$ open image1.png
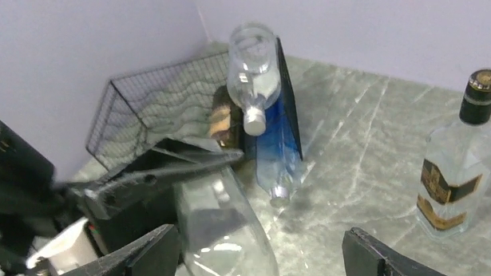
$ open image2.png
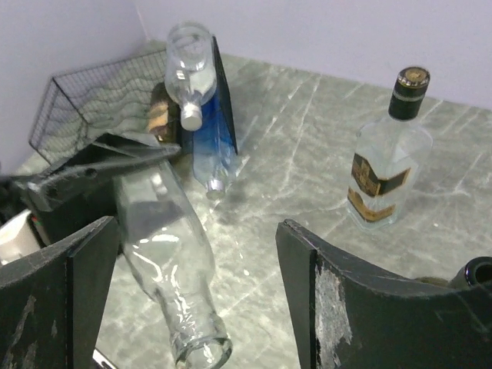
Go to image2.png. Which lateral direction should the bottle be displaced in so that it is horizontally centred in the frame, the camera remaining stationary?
left

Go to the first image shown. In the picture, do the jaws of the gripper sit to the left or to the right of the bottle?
left

